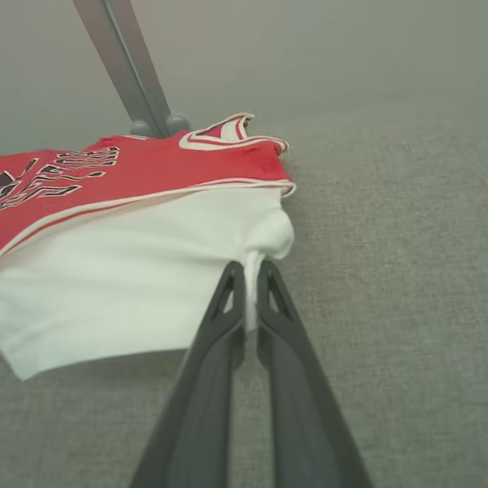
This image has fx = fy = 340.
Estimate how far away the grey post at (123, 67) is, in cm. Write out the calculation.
Physical span ~ 7.5 cm
Edge pixels: (108, 75), (150, 56)
Apparent span = sqrt((150 - 108)**2 + (75 - 56)**2) = 46 px
Distance = focal length * physical span / apparent span = 340 * 7.5 / 46 = 55.4 cm
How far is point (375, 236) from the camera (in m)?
0.19
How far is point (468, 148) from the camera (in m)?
0.23
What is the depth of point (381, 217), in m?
0.20
